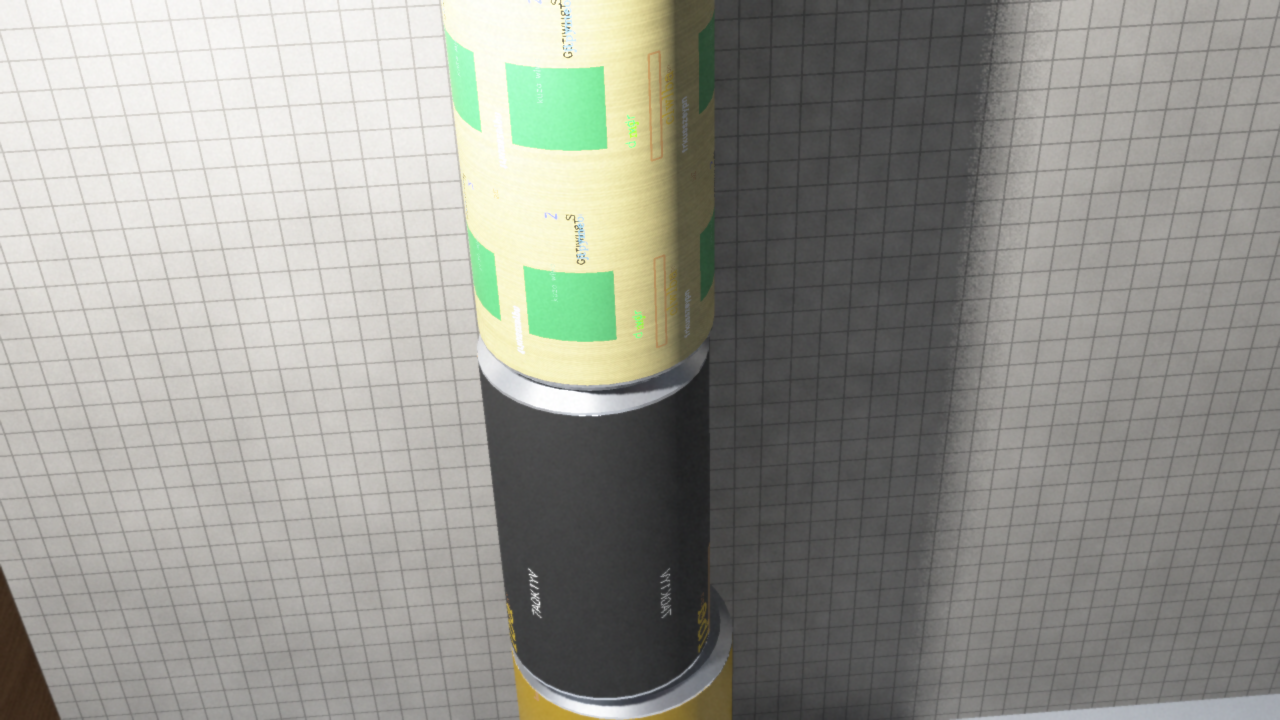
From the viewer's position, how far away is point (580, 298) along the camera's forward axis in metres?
0.376

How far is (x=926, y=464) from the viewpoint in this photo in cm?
55.6

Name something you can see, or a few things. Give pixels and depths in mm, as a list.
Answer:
- can [603, 525]: 421 mm

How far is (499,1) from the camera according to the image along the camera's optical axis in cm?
33.4

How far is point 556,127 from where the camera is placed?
0.348m

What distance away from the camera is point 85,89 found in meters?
0.444

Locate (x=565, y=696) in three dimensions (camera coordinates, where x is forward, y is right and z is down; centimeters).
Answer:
(47.4, -2.4, 10.7)

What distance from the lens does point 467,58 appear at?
1.151 ft

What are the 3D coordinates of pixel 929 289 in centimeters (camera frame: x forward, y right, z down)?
(50.9, 9.9, -2.4)

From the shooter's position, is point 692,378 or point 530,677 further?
point 530,677

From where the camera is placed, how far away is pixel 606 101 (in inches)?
13.57

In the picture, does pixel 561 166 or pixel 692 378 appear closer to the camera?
pixel 561 166

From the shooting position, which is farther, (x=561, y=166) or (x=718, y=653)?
(x=718, y=653)

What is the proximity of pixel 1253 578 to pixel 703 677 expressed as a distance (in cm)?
26.1

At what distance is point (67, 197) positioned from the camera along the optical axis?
1.524 ft

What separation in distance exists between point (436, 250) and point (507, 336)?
0.333 feet

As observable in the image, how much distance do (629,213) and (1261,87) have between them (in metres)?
0.233

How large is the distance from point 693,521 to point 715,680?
0.071 meters
